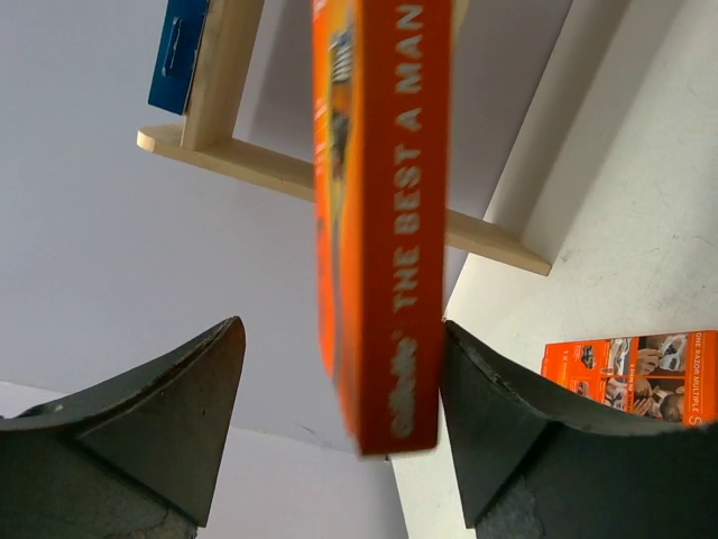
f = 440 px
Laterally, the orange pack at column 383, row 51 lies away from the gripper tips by one centimetre to the right.
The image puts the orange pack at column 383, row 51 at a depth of twelve centimetres.
